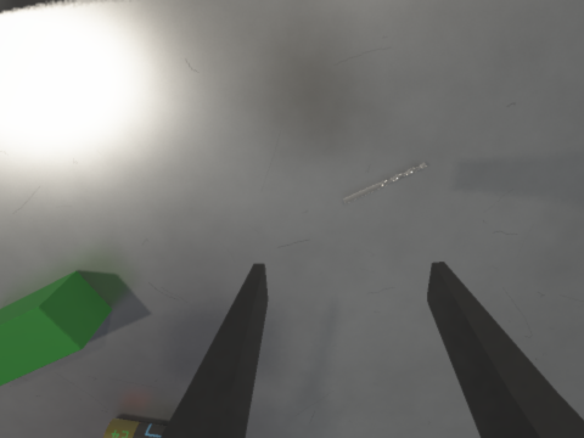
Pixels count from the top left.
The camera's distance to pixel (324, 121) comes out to twenty-two centimetres.
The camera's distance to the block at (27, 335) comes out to twenty-four centimetres.
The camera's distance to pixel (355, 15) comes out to nineteen centimetres.
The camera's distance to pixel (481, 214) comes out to twenty-four centimetres.
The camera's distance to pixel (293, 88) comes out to twenty-one centimetres.
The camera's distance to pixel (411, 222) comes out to twenty-four centimetres.
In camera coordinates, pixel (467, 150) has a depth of twenty-two centimetres.
